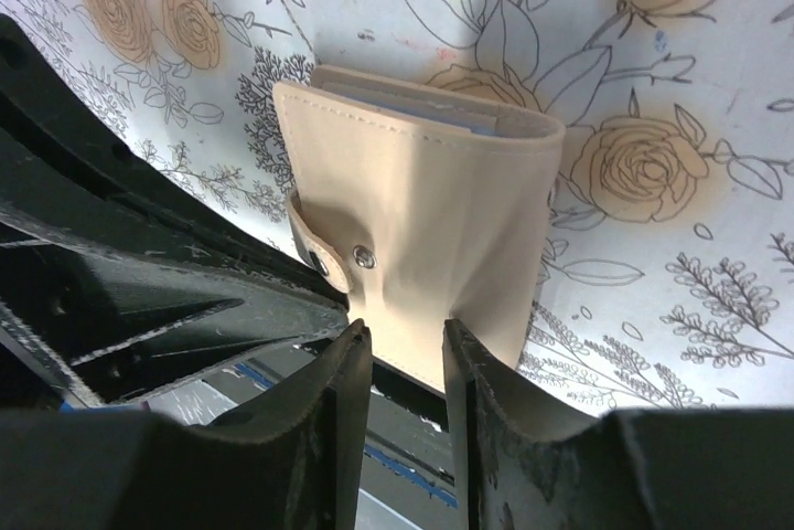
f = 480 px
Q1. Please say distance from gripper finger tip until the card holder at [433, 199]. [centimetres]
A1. 4.7 centimeters

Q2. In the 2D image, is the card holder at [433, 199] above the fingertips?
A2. yes

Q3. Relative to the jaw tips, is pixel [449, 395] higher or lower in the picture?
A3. lower

